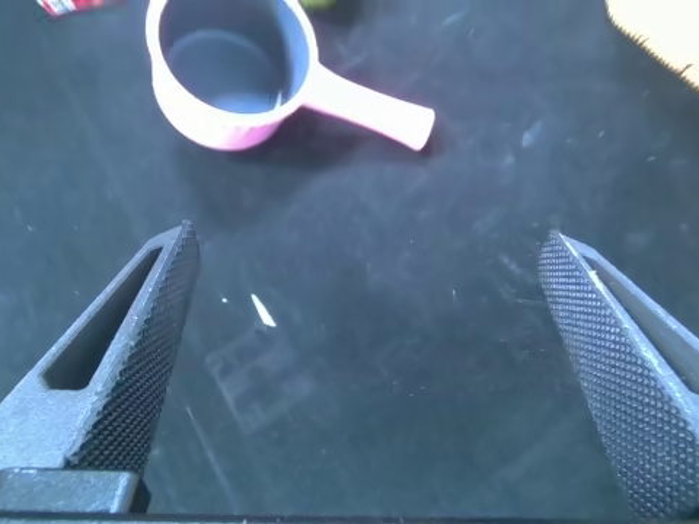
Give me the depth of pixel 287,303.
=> 266 millimetres
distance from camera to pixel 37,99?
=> 336 millimetres
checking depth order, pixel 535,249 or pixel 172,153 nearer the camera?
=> pixel 535,249
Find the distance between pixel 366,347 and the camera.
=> 253 millimetres
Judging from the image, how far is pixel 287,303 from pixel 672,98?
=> 243 millimetres
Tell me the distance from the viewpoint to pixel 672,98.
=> 268 millimetres
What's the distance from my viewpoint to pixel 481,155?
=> 275 millimetres
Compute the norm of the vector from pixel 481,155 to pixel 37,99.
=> 315 millimetres
